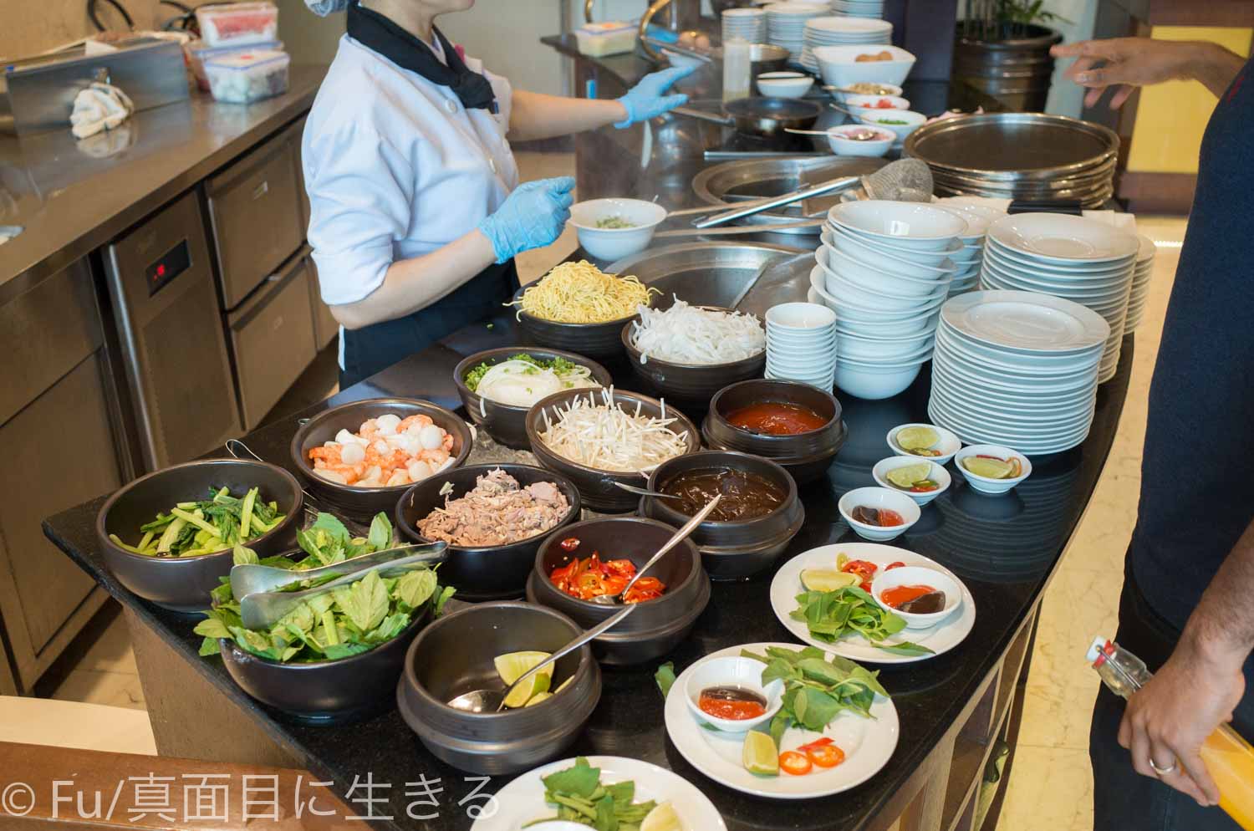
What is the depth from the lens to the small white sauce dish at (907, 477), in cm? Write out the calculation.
Edge pixels: (880, 460), (944, 491)
Physical span across the line of sight ≈ 11.5 cm
Span in the image = √((944 - 880)² + (491 - 460)²) = 71 px
Focal length ≈ 1040 px
Distance from the camera = focal length · physical span / span in the image = 1040 · 11.5 / 71 = 168.5 cm
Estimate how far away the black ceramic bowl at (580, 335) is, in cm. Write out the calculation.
Edge pixels: (513, 309), (633, 316)
Physical span across the line of sight ≈ 23.2 cm
Span in the image = √((633 - 513)² + (316 - 309)²) = 120 px
Distance from the camera = focal length · physical span / span in the image = 1040 · 23.2 / 120 = 201.1 cm
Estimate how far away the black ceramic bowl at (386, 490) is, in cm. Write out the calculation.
Edge pixels: (290, 447), (472, 447)
Physical span across the line of sight ≈ 28.9 cm
Span in the image = 472 - 290 = 182 px
Distance from the camera = focal length · physical span / span in the image = 1040 · 28.9 / 182 = 165.1 cm
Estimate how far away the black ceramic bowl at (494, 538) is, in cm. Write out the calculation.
Edge pixels: (394, 511), (580, 511)
Physical span across the line of sight ≈ 24.6 cm
Span in the image = 580 - 394 = 186 px
Distance from the camera = focal length · physical span / span in the image = 1040 · 24.6 / 186 = 137.5 cm
